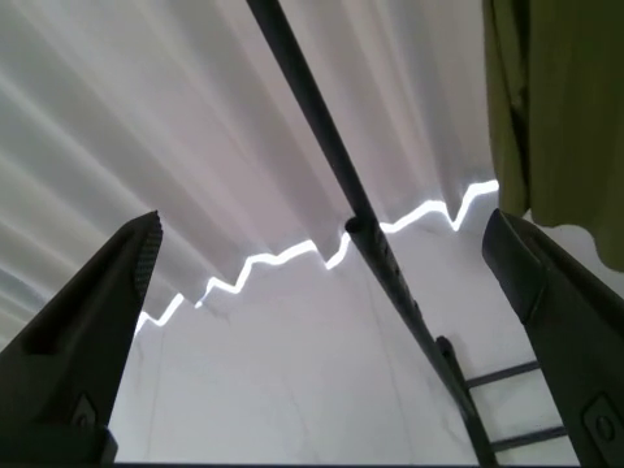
farther item, the surface at column 98, row 194 vs the surface at column 212, row 323 - the surface at column 212, row 323
estimated depth of the surface at column 258, row 304 - 1.46 meters
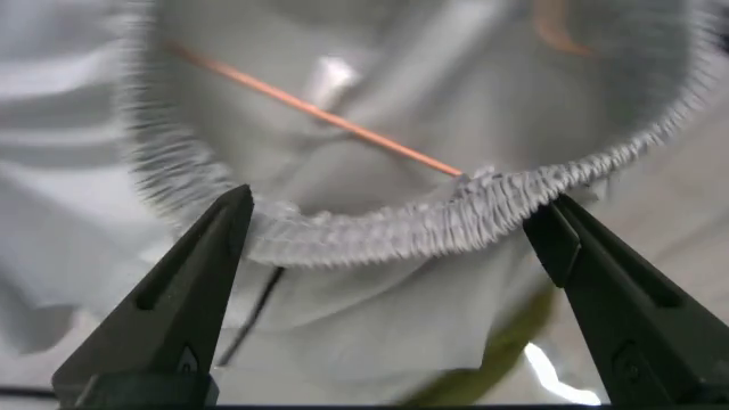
farther item, the surface at column 637, row 205 vs the surface at column 583, row 372 - the surface at column 583, row 372
estimated depth of the surface at column 671, row 204 - 0.86 meters
